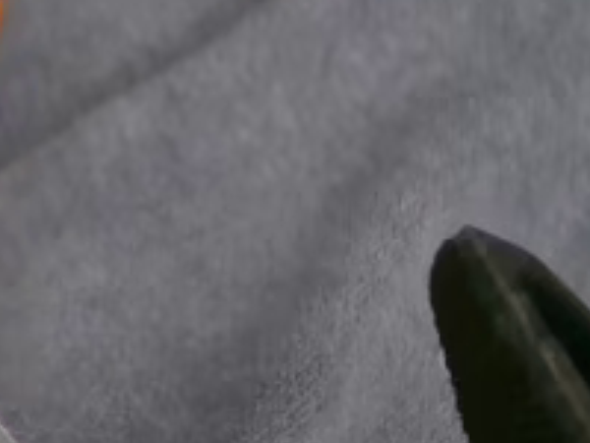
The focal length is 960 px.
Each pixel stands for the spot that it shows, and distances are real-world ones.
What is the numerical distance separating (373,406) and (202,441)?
0.053m

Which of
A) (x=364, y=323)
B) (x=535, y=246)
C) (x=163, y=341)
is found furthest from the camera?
(x=535, y=246)

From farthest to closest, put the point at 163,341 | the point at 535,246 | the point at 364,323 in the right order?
the point at 535,246, the point at 364,323, the point at 163,341

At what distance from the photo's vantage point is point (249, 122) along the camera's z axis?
0.280m

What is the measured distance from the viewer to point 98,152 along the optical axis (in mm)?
256

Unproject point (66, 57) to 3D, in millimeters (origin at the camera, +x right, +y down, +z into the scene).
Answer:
(-61, -45, 259)

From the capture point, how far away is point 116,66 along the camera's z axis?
0.869ft

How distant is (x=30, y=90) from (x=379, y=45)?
4.27 inches

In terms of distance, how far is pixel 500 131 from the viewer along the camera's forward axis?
322 mm

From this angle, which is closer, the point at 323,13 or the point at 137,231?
the point at 137,231

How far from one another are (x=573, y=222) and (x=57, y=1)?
0.171 metres

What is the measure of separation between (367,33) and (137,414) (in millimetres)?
135

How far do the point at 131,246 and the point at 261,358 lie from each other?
4.7cm

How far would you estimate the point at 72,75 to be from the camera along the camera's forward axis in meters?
0.258

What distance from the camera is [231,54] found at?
0.927 ft

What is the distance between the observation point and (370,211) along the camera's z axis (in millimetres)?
292

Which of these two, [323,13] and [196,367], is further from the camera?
[323,13]

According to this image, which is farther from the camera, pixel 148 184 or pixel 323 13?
pixel 323 13

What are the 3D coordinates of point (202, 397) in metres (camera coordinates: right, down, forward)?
(-0.024, 0.046, 0.253)

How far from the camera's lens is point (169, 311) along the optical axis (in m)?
0.255

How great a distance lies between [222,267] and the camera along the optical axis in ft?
0.870

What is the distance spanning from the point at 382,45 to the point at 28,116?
11.2 cm

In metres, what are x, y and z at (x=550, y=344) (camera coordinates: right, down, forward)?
(0.027, 0.014, 0.116)
